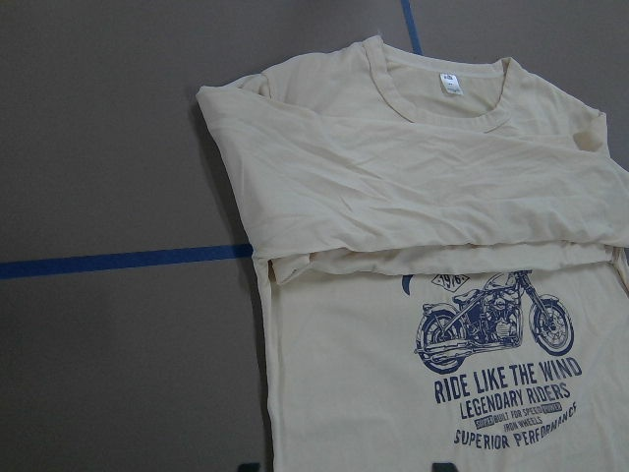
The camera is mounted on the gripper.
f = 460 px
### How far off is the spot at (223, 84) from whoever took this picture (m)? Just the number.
0.362

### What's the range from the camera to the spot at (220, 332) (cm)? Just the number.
30.9

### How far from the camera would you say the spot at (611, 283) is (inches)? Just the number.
18.4

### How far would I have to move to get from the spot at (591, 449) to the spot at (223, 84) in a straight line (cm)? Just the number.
43.8

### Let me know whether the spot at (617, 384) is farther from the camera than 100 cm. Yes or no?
no

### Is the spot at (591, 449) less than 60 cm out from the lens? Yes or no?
yes

